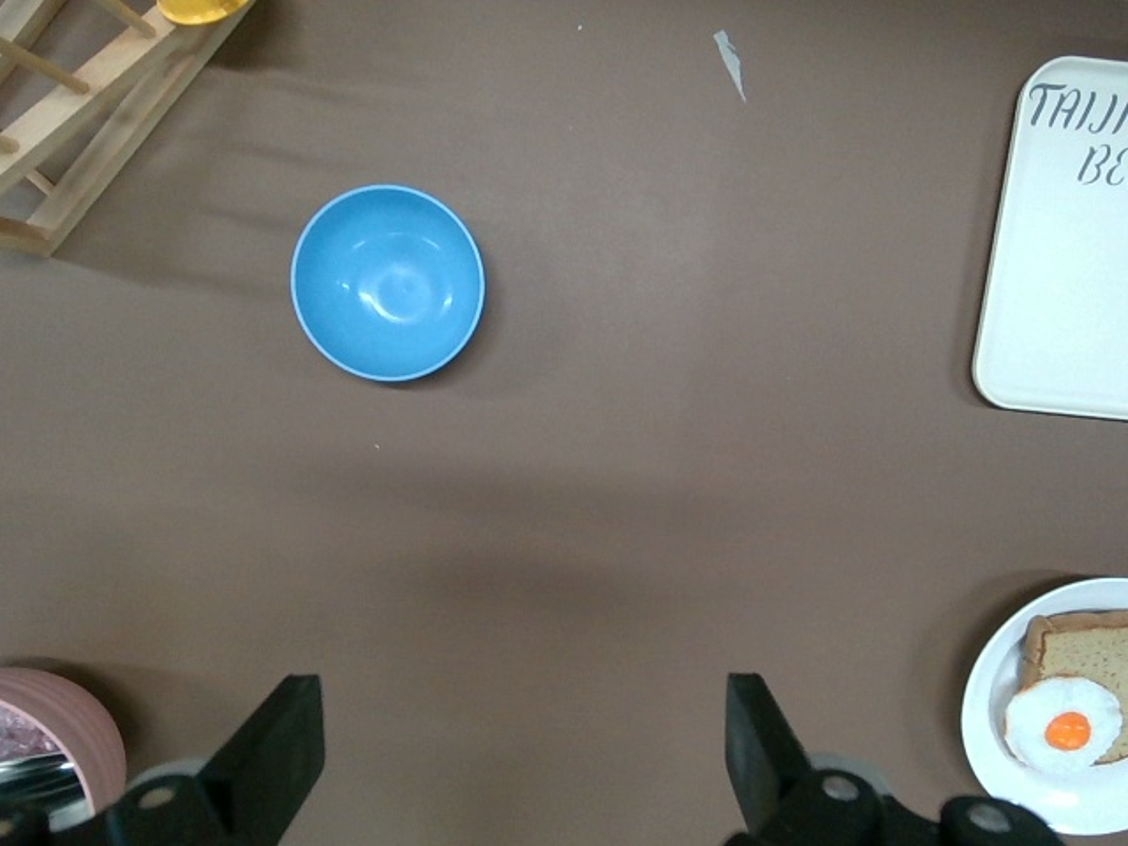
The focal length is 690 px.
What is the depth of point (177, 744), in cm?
56.7
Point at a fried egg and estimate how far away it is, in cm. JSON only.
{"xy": [1063, 721], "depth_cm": 54.5}
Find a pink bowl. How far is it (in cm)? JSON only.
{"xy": [64, 709], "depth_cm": 49.7}
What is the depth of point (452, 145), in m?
0.51
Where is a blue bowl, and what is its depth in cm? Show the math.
Location: (385, 272)
Edges: (387, 185), (387, 379)
Apparent size = 379 − 185 = 194 px
Actual size ≈ 13.5 cm
Distance from the camera = focal length × actual size ÷ apparent size = 690 × 13.5 ÷ 194 = 48.0 cm
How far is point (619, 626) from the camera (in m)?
0.56
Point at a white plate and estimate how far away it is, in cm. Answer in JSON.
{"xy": [1079, 802], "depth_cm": 57.5}
